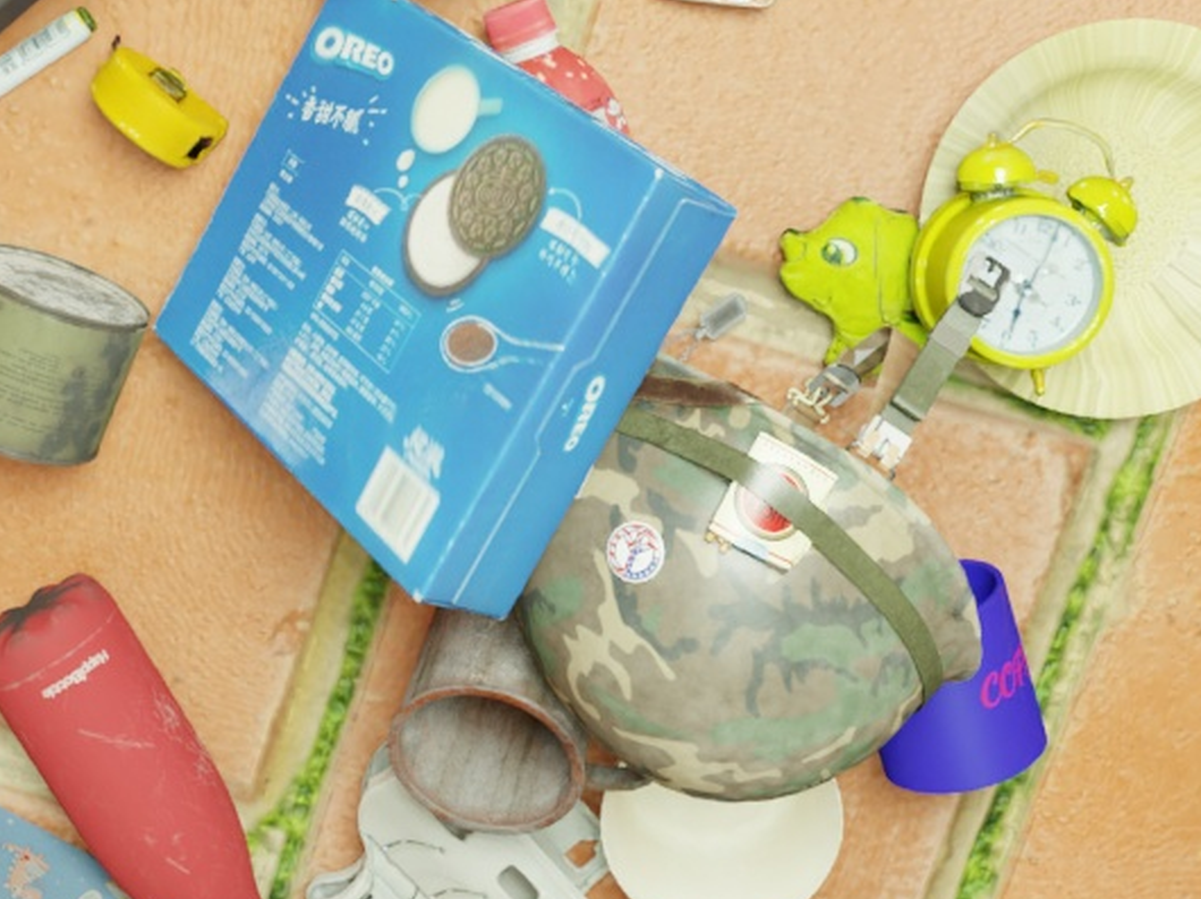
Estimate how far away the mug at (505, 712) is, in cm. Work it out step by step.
Edges: (433, 617), (580, 801)
Physical size ~ 10.9 cm
Size in pixels = sqrt((580 - 433)**2 + (801 - 617)**2) = 236 px
Focal length ~ 2080 px
Distance from the camera = focal length * physical size / size in pixels = 2080 * 10.9 / 236 = 96.1 cm
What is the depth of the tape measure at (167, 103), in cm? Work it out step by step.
Edges: (99, 66), (210, 152)
Physical size ~ 6.4 cm
Size in pixels = sqrt((210 - 99)**2 + (152 - 66)**2) = 140 px
Distance from the camera = focal length * physical size / size in pixels = 2080 * 6.4 / 140 = 95.1 cm
